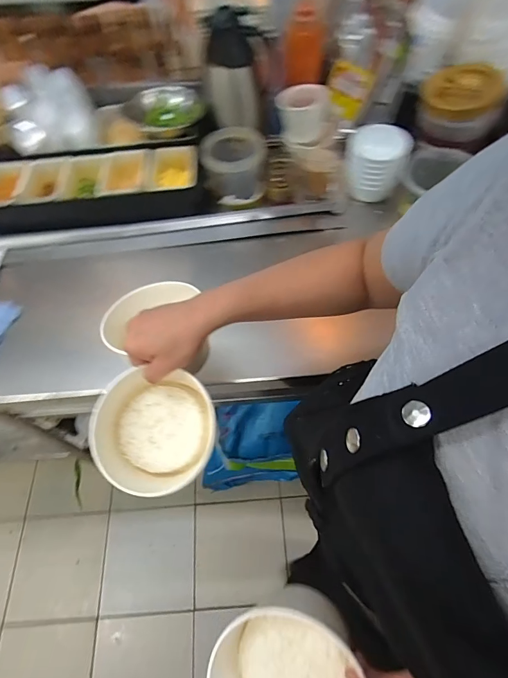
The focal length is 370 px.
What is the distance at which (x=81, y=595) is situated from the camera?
117.7 cm

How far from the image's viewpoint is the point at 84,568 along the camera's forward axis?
3.976ft

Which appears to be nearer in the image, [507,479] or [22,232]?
[507,479]

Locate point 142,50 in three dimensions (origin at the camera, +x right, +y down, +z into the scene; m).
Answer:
(-0.227, -0.589, 0.756)

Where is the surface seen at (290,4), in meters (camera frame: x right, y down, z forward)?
(0.071, -0.654, 0.723)

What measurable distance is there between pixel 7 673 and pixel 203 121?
1.58m

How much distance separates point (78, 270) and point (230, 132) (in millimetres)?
432

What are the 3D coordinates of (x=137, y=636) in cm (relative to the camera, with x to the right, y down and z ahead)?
(-34.8, 88.8, 111.9)

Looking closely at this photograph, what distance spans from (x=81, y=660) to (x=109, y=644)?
8.9 cm

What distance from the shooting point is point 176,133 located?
759 mm

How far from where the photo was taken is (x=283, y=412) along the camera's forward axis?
36.50 inches

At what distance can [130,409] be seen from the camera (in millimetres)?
448

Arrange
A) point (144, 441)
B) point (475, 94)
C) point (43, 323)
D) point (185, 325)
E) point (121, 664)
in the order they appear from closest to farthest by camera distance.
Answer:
1. point (185, 325)
2. point (144, 441)
3. point (475, 94)
4. point (43, 323)
5. point (121, 664)

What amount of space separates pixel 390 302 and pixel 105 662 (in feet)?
4.35

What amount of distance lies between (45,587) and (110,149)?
4.263 ft

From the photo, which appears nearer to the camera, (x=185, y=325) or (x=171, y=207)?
(x=185, y=325)

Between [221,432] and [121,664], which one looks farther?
[121,664]

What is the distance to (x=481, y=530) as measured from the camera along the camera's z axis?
186 millimetres

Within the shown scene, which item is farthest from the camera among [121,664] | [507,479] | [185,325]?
[121,664]

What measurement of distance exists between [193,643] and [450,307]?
51.66 inches

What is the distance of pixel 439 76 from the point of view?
71.2 cm

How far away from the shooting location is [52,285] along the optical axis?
80.7 cm

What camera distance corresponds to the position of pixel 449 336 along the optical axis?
0.682 feet
